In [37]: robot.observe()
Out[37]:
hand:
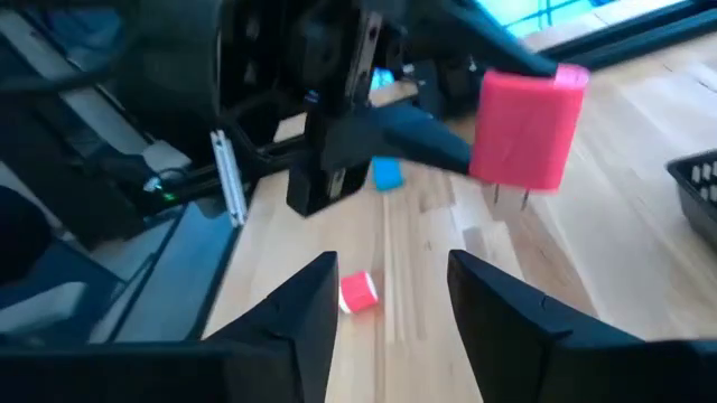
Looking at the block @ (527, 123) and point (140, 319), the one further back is point (140, 319).
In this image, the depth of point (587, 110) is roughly 446 mm.
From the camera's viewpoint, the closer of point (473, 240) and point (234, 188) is point (473, 240).
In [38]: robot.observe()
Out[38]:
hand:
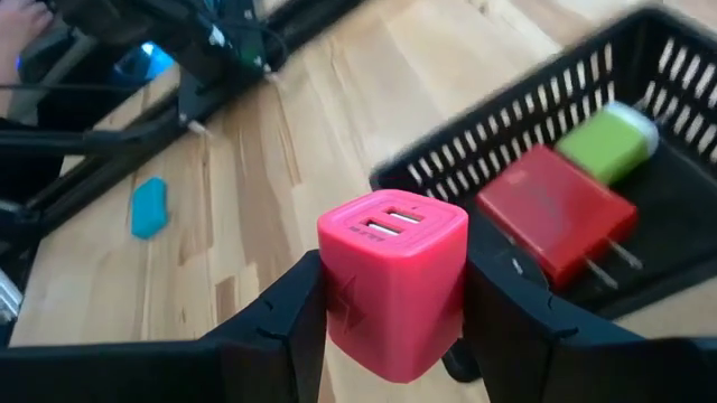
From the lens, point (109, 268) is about 388 mm away.
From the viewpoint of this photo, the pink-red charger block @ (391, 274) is 82 mm away.
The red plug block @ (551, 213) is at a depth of 168 mm.
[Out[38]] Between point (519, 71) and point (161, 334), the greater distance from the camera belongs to point (161, 334).
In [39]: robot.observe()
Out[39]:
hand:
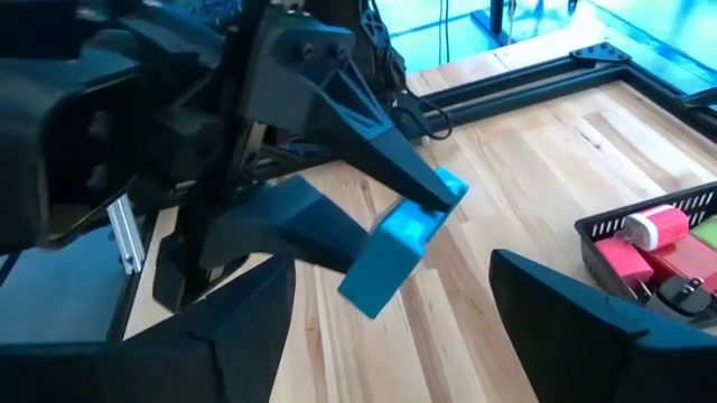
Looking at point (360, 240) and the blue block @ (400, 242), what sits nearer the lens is the blue block @ (400, 242).
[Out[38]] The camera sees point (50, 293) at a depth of 424 mm.
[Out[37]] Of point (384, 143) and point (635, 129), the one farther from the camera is point (635, 129).
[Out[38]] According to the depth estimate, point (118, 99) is 658 mm from the camera.
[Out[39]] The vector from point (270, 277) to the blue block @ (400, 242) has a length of 40 mm.
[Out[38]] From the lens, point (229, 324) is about 64 mm away.
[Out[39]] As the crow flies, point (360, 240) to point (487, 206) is 315 mm.
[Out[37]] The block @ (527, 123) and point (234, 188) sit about 522 mm from each other.
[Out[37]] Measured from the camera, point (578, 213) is 351 mm away.
